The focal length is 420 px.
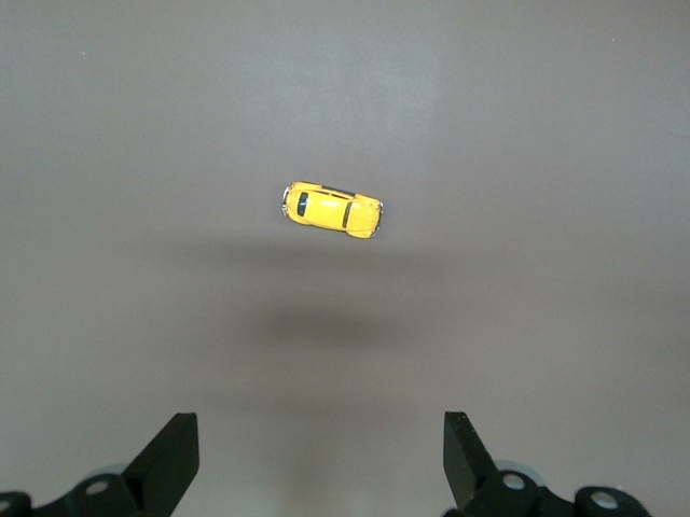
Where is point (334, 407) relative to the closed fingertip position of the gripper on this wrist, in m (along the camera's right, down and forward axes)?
(-0.008, 0.127, 0.383)

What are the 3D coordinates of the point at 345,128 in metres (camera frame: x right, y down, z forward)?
(-0.003, -0.149, 0.462)

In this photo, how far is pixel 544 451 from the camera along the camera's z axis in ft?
1.856

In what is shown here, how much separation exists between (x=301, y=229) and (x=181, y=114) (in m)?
0.181

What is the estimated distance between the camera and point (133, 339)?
1.694 ft

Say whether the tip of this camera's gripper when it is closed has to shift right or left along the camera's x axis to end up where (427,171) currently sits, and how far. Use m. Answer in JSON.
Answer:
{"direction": "right", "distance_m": 0.100}

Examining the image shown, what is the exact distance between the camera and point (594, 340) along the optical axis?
529 millimetres

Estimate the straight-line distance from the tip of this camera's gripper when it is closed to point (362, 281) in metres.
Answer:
0.348

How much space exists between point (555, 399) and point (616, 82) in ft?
1.277

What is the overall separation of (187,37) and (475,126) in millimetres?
325

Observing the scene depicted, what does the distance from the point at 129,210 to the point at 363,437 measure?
40.9 cm

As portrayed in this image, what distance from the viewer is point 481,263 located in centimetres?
50.3

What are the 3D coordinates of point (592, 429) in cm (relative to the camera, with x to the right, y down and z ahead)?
(32.9, 22.4, 55.8)

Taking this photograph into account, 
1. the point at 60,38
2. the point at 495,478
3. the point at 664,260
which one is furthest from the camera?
the point at 664,260

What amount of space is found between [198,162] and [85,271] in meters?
0.194

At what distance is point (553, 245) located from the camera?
49.7 centimetres

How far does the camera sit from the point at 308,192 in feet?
1.428

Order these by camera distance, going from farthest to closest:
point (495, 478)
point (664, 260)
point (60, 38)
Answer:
point (664, 260) > point (60, 38) > point (495, 478)

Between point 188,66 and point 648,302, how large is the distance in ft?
1.997

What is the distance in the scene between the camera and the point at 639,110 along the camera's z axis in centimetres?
45.9

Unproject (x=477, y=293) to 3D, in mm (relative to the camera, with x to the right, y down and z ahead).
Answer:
(158, 37, 512)

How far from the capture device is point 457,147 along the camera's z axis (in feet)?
1.531

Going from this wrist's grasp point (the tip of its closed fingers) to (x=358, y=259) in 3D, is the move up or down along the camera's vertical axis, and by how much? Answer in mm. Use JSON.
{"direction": "up", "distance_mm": 67}

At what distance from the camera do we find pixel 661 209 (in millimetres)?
487

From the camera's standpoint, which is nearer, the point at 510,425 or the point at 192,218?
the point at 192,218

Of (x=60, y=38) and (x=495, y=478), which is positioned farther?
(x=60, y=38)

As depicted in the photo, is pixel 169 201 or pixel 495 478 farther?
pixel 169 201
